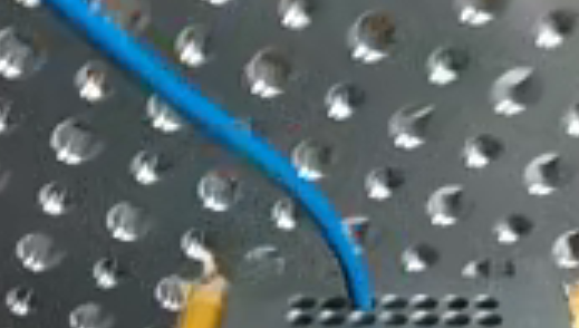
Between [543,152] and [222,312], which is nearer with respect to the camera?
[222,312]

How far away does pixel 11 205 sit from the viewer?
20.2 centimetres

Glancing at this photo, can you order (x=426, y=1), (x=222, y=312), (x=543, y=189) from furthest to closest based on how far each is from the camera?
(x=543, y=189) > (x=426, y=1) > (x=222, y=312)

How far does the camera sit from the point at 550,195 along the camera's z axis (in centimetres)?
19.5

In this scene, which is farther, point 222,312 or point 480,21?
point 480,21

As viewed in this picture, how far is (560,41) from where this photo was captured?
6.97 inches

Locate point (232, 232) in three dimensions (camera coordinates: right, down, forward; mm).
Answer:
(-11, 14, 204)

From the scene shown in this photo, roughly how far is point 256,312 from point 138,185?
8.3 cm

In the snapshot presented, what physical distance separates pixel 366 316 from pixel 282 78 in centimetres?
7.6

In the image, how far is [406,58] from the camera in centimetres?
18.0

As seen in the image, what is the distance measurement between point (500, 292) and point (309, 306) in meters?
0.023

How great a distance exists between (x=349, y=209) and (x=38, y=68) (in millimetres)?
64

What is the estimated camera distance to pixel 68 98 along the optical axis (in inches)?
7.40

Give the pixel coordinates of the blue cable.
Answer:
(75,15)

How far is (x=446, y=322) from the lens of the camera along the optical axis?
0.116 meters

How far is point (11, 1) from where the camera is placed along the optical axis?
178mm

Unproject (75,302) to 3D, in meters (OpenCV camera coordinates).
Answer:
(-0.045, 0.029, 0.215)

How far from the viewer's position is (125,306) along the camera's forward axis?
0.215 meters
